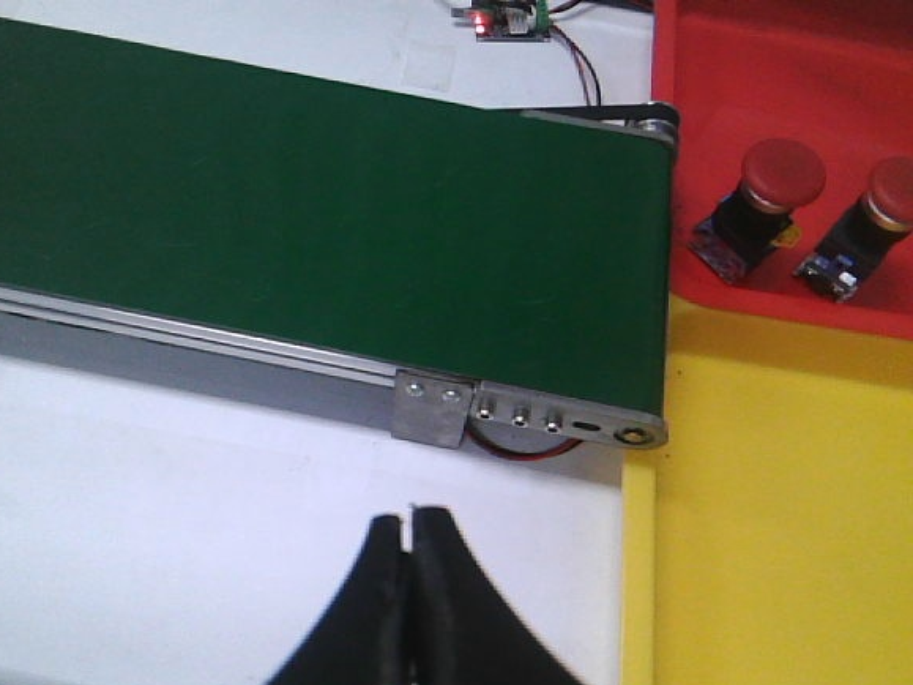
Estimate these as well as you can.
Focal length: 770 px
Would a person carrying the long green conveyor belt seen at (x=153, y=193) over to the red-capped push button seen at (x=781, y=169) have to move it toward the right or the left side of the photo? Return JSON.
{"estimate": "right"}
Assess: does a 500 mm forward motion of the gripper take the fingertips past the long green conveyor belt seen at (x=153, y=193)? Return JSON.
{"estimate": true}
